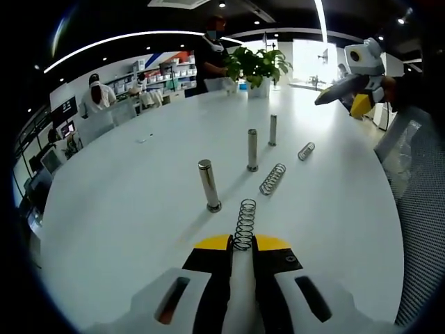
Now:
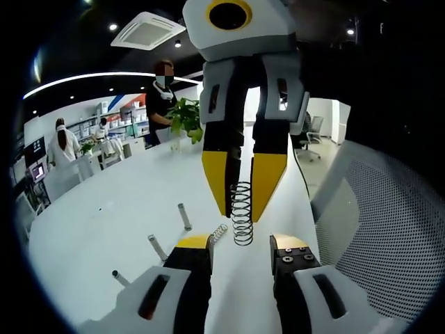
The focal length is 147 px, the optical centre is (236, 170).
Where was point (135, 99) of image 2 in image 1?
[175, 56]
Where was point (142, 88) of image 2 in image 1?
[182, 45]
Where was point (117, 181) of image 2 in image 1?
[169, 117]
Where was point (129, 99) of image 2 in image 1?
[168, 56]
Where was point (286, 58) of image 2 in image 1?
moved
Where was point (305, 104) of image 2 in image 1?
moved
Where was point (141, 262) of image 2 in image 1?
[221, 176]
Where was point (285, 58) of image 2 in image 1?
moved
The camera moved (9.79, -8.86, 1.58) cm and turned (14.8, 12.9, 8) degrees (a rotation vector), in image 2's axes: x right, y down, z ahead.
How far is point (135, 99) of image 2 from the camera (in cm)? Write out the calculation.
In image 1: (175, 56)
Lens distortion: too large to triangulate
Depth by eye ~ 337.8 cm
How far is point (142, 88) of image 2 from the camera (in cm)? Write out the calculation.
In image 1: (182, 45)
Lens distortion: too large to triangulate
Depth by eye ~ 336.9 cm
